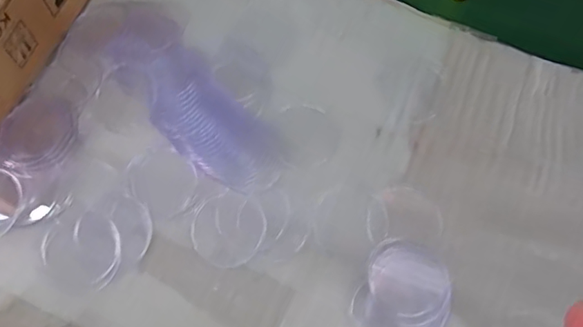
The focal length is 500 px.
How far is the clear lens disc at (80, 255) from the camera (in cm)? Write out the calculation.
Opposite edges: (40, 250), (121, 250)
True span: about 4.7 cm
Span in pixels = 121 - 40 = 81 px
Depth = focal length * true span / span in pixels = 500 * 4.7 / 81 = 29.0 cm
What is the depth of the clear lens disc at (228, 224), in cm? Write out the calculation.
Opposite edges: (229, 190), (229, 268)
True span: about 4.6 cm
Span in pixels = 268 - 190 = 78 px
Depth = focal length * true span / span in pixels = 500 * 4.6 / 78 = 29.5 cm
